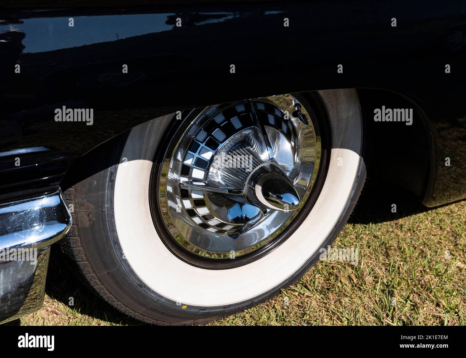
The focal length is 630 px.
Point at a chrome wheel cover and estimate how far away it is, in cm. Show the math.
Location: (237, 175)
Opposite edges: (172, 238), (307, 107)
Apparent size = √((307 - 172)² + (238 - 107)²) = 188 px
Actual size ≈ 38.7 cm
Distance = focal length × actual size / apparent size = 630 × 38.7 / 188 = 129.7 cm
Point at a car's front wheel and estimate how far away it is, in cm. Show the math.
Location: (217, 205)
Opposite edges: (77, 268), (362, 136)
Apparent size = √((362 - 77)² + (268 - 136)²) = 314 px
Actual size ≈ 64.6 cm
Distance = focal length × actual size / apparent size = 630 × 64.6 / 314 = 129.6 cm
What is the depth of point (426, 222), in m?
1.70
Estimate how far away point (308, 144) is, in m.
1.40
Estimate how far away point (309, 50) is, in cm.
107.8
